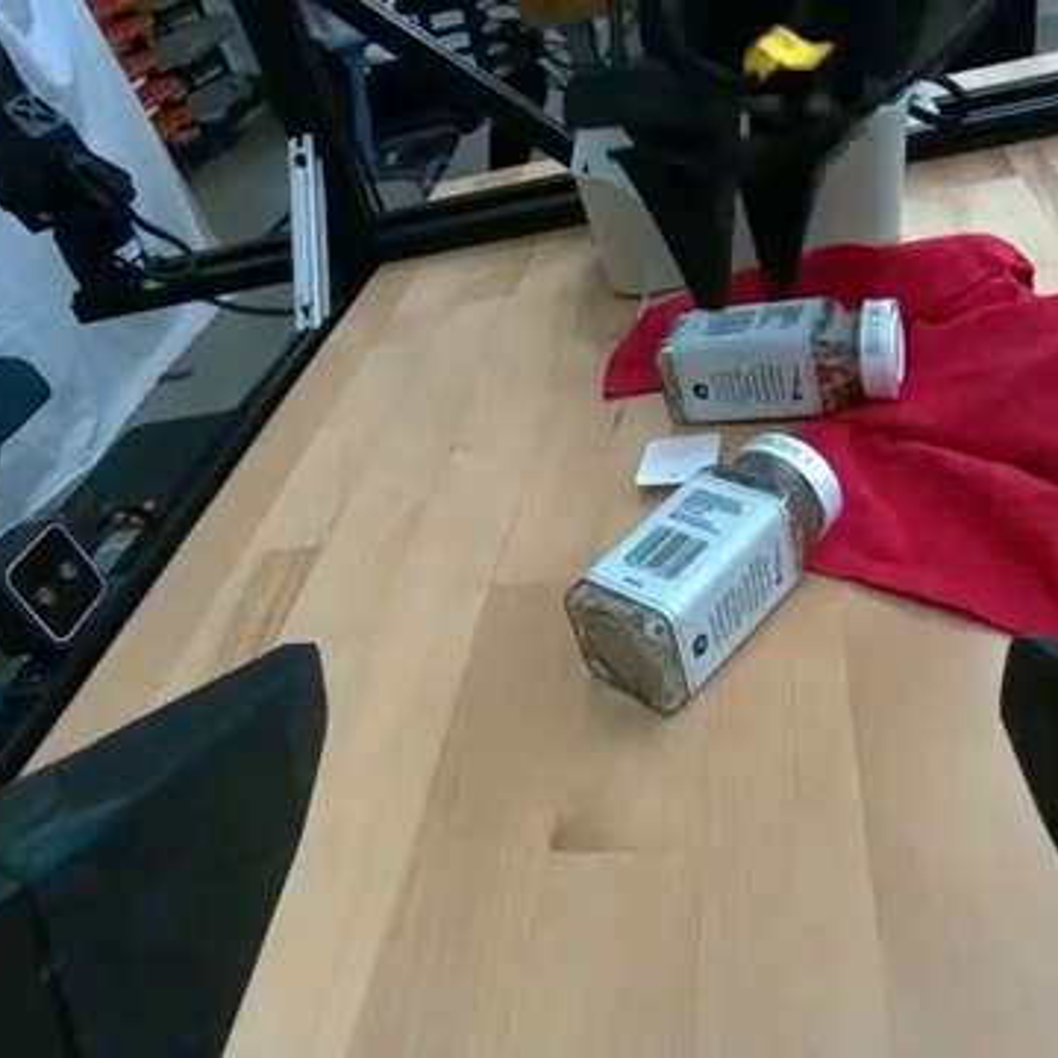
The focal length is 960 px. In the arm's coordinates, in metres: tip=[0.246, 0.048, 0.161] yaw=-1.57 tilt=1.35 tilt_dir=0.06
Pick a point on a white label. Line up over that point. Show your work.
White label: pixel (700, 562)
Spot straight below the gripper: below the image
Gap right in the image ≈ 0.005 m
Gap up in the image ≈ 0.178 m
Image right, in the arm's axes = (cos(yaw), sin(yaw)) = (cos(-1.57), sin(-1.57)) = (0.001, -1.000)
Image up, in the arm's axes = (-sin(yaw), cos(yaw)) = (1.000, 0.001)
Move = gap right * image right + gap up * image up = 0.005 * (0.001, -1.000) + 0.178 * (1.000, 0.001) = (0.178, -0.005) m
New position = tip + move = (0.246, 0.048) + (0.178, -0.005) = (0.424, 0.043) m
Length of the move = sqrt(0.178^2 + (-0.005)^2) = 0.178 m
Lined up already (within 0.02 m)? 0.178 >= 0.02, so no
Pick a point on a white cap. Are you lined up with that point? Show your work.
White cap: pixel (877, 336)
Spot straight below the gripper: below the image
Gap right in the image ≈ 0.097 m
Gap up in the image ≈ 0.309 m
Image right, in the arm's axes = (cos(yaw), sin(yaw)) = (cos(-1.57), sin(-1.57)) = (0.001, -1.000)
Image up, in the arm's axes = (-sin(yaw), cos(yaw)) = (1.000, 0.001)
Move = gap right * image right + gap up * image up = 0.097 * (0.001, -1.000) + 0.309 * (1.000, 0.001) = (0.309, -0.097) m
New position = tip + move = (0.246, 0.048) + (0.309, -0.097) = (0.555, -0.049) m
Length of the move = sqrt(0.309^2 + (-0.097)^2) = 0.324 m
Lined up (within 0.02 m)? 0.324 >= 0.02, so no
